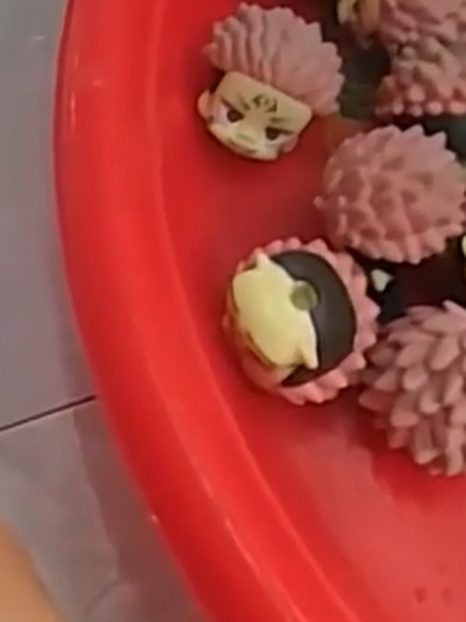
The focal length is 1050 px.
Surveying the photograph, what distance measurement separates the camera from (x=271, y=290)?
12.7 cm

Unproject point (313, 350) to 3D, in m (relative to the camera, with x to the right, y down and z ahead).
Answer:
(0.010, 0.005, 0.126)

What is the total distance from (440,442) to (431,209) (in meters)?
0.028

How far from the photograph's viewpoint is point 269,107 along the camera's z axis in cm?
14.5

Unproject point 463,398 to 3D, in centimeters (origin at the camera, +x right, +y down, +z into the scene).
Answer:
(2.7, 1.0, 12.3)

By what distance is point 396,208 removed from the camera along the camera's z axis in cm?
13.0

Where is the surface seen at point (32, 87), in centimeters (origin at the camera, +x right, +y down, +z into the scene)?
(-3.3, -3.6, 16.7)

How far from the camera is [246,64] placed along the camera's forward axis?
0.142m

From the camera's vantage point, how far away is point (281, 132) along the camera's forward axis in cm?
14.8

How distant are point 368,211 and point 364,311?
0.041 ft

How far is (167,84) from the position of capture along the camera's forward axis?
0.151 meters

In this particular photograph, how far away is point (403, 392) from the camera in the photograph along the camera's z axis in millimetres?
127

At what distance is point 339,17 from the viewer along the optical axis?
0.529ft

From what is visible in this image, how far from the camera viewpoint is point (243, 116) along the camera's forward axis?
0.480 feet
